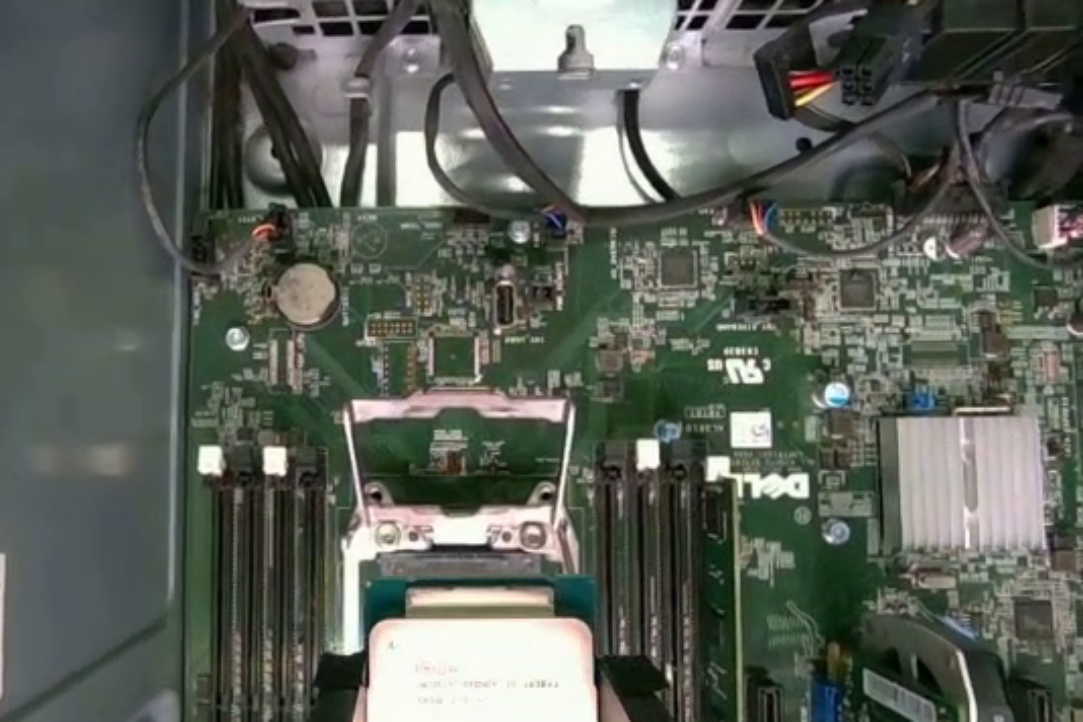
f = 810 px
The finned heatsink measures 5 centimeters across.
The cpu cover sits 25 centimeters from the camera.
